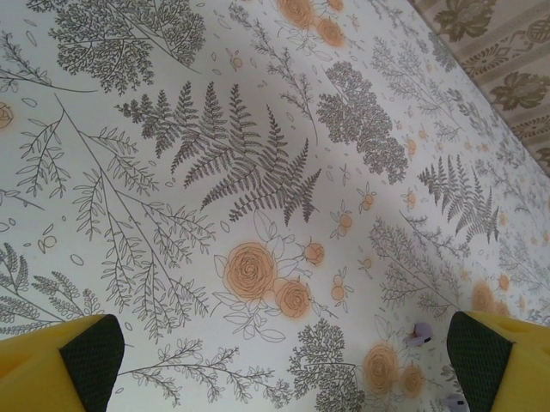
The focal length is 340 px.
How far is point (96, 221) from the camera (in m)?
0.19
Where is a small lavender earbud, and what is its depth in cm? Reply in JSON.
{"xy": [423, 334], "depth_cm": 30.2}
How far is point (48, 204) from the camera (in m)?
0.18
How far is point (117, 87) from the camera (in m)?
0.21
